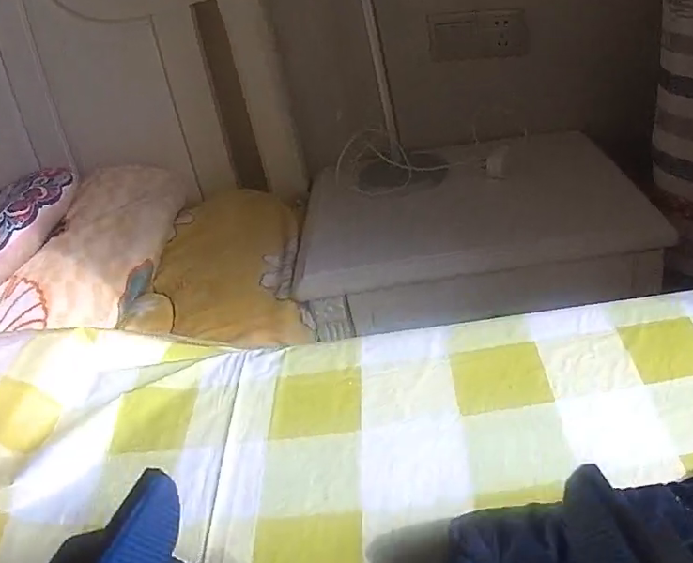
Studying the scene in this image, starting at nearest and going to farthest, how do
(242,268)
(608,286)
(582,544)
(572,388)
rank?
(582,544) → (572,388) → (608,286) → (242,268)

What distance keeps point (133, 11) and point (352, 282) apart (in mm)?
615

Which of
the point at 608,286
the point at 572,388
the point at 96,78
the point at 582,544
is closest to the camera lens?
the point at 582,544

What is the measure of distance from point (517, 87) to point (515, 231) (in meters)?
0.37

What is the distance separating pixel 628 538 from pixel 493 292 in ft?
2.25

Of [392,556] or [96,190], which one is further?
[96,190]

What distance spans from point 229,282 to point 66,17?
589 millimetres

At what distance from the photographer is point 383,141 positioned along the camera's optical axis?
0.99 metres

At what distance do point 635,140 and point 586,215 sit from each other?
395mm

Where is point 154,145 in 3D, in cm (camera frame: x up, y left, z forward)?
(25.3, 35.4, 101.0)

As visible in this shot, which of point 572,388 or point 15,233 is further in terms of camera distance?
point 15,233

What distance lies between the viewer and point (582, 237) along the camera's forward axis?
28.20 inches

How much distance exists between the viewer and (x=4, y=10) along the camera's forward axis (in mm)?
851

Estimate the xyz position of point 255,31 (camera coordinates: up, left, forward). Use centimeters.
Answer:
(41.5, 15.2, 88.8)

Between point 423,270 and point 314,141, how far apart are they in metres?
0.42

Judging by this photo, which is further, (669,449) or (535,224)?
(535,224)

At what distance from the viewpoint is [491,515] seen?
0.23 m

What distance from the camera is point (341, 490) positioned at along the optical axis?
29.5 centimetres

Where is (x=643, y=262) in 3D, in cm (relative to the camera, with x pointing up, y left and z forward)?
(3.1, -40.2, 71.3)

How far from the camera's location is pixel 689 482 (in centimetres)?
23.4

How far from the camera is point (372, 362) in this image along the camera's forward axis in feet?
1.24

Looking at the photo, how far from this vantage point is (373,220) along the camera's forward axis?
0.84 m

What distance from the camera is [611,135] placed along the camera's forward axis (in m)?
1.02
